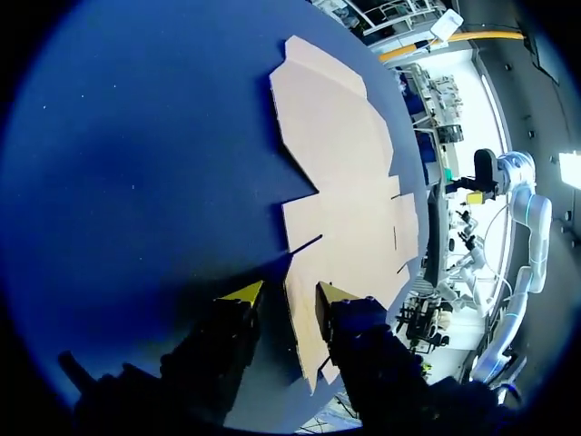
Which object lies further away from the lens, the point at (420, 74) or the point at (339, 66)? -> the point at (420, 74)
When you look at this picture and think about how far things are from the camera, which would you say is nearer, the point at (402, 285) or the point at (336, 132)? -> the point at (336, 132)
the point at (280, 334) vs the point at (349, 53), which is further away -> the point at (349, 53)
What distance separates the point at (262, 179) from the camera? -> 130 mm
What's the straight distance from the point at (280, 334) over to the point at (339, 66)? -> 329 mm
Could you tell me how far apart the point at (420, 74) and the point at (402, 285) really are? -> 4662 mm
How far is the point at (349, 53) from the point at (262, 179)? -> 339 mm
